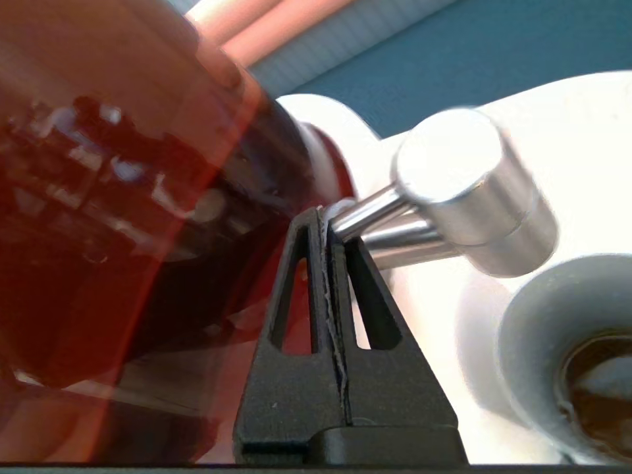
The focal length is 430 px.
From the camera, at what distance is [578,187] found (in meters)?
0.352

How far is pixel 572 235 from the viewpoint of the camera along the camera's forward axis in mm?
340

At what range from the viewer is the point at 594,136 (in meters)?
0.360

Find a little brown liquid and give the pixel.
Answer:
(622, 395)

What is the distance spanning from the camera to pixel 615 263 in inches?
6.82

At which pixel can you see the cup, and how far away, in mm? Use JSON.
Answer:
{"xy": [522, 342], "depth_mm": 196}

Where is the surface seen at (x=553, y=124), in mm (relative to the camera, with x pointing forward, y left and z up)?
(386, -204, 98)

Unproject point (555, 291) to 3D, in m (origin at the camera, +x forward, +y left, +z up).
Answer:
(0.193, -0.103, -0.024)

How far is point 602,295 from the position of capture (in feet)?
0.656

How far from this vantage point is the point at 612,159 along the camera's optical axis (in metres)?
0.344

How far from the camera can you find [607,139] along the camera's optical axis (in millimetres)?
353

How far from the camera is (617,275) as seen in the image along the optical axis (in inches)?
7.14
